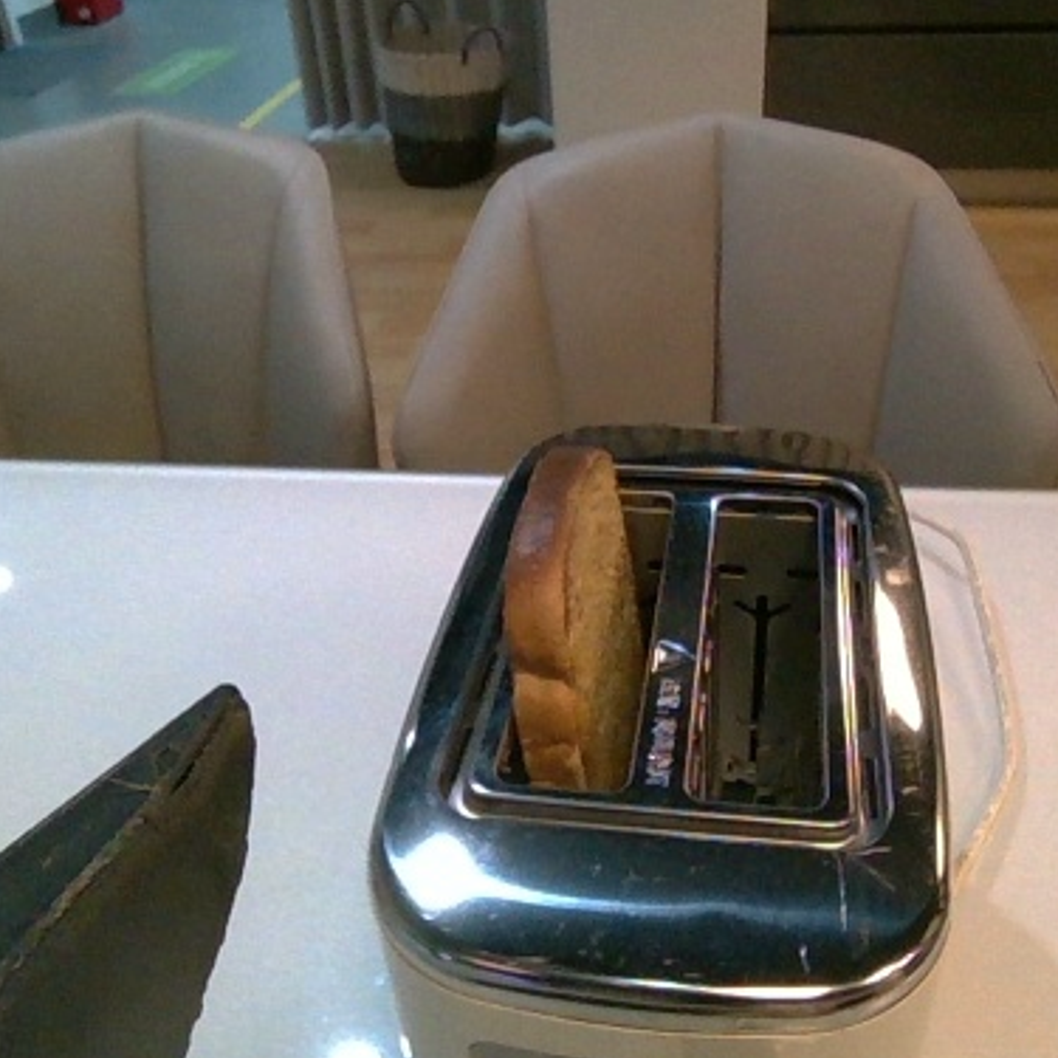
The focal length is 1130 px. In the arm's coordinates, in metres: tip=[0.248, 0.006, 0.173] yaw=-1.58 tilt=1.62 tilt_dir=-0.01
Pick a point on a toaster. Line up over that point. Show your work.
Toaster: at (672, 960)
Where the gripper would land: below the image
Gap right in the image ≈ -0.001 m
Gap up in the image ≈ 0.107 m
Image right, in the arm's axes = (cos(yaw), sin(yaw)) = (cos(-1.58), sin(-1.58)) = (-0.009, -1.000)
Image up, in the arm's axes = (-sin(yaw), cos(yaw)) = (1.000, -0.009)
Move = gap right * image right + gap up * image up = -0.001 * (-0.009, -1.000) + 0.107 * (1.000, -0.009) = (0.107, 0.000) m
Target = tip + move = (0.248, 0.006) + (0.107, 0.000) = (0.355, 0.006) m
Distance to move = sqrt(0.107^2 + 0.000^2) = 0.107 m
Already lined up (within 0.02 m)? 0.107 >= 0.02, so no
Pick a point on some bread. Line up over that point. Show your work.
Bread: at (568, 582)
Where the gripper would land: below the image
Gap right in the image ≈ -0.028 m
Gap up in the image ≈ 0.202 m
Image right, in the arm's axes = (cos(yaw), sin(yaw)) = (cos(-1.58), sin(-1.58)) = (-0.009, -1.000)
Image up, in the arm's axes = (-sin(yaw), cos(yaw)) = (1.000, -0.009)
Move = gap right * image right + gap up * image up = -0.028 * (-0.009, -1.000) + 0.202 * (1.000, -0.009) = (0.202, 0.026) m
Target = tip + move = (0.248, 0.006) + (0.202, 0.026) = (0.450, 0.032) m
Distance to move = sqrt(0.202^2 + 0.026^2) = 0.204 m
Already lined up (within 0.02 m)? 0.204 >= 0.02, so no
